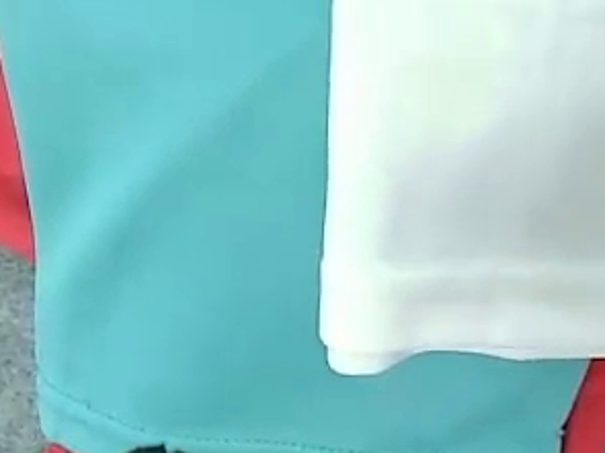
Comparing the spot at pixel (394, 210) and the spot at pixel (526, 421), the more distant object is the spot at pixel (526, 421).
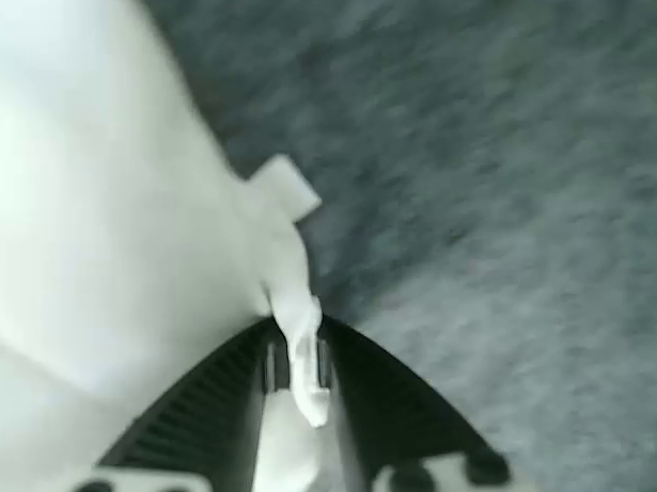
Comparing the spot at pixel (579, 237) and the spot at pixel (640, 349), the more distant object is the spot at pixel (640, 349).
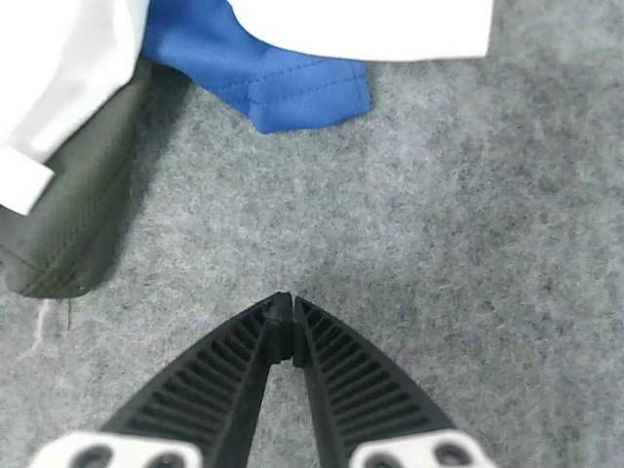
Comparing the spot at pixel (370, 62) and the spot at pixel (12, 33), the more distant object is the spot at pixel (370, 62).
